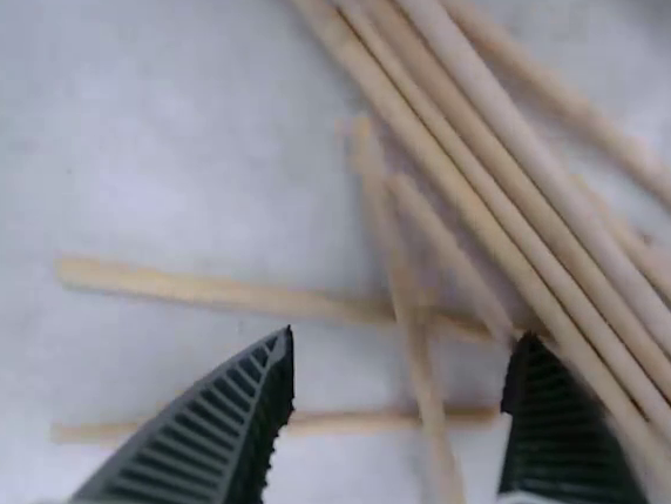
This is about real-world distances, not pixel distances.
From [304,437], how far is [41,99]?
0.104 metres

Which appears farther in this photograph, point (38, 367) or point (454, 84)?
point (38, 367)

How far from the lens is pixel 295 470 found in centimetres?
15.0

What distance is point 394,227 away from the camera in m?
0.118

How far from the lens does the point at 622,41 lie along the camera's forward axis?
0.100 meters

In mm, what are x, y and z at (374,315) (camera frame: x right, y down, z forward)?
(9, 15, 128)

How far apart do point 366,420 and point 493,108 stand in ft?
0.279

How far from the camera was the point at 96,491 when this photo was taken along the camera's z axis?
0.082m

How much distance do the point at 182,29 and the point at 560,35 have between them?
0.070 m

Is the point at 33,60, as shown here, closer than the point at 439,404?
Yes

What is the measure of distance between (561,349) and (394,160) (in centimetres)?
5.8

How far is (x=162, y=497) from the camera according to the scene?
8.1 centimetres

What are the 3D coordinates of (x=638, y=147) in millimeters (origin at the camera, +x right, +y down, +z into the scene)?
(60, -21, 109)

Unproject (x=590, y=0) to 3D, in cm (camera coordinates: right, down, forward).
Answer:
(4.5, -4.5, 9.6)

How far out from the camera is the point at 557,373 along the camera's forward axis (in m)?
0.107

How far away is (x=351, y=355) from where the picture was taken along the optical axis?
133mm

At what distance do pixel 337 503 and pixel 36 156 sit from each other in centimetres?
12.1

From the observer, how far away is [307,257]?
0.121 m

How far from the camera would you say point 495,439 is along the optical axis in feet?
0.480

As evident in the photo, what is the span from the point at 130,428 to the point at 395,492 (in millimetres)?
77

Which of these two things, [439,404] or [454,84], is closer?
[454,84]
